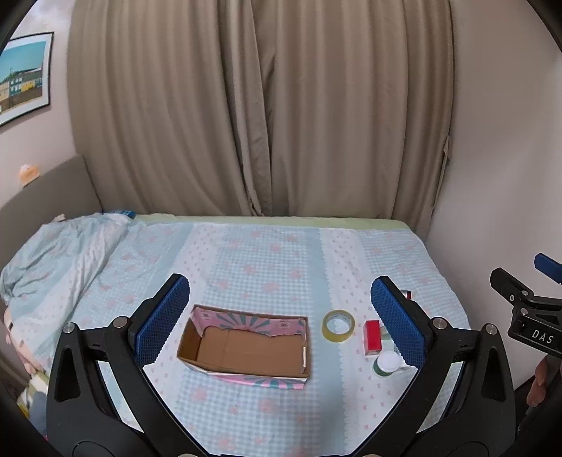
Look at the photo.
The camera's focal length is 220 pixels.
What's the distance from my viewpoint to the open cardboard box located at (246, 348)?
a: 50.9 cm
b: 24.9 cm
a: 50.9 cm
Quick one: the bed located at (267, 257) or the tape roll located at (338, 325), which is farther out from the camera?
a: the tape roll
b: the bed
b: the bed
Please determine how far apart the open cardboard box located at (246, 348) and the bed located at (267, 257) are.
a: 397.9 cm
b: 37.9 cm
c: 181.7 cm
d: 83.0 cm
b: 37.9 cm
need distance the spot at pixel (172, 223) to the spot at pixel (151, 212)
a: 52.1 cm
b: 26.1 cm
b: 26.1 cm
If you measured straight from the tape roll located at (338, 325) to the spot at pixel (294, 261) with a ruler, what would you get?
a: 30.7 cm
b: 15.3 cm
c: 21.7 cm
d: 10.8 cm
a: 30.7 cm
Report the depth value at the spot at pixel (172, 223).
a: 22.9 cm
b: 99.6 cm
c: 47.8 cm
b: 99.6 cm
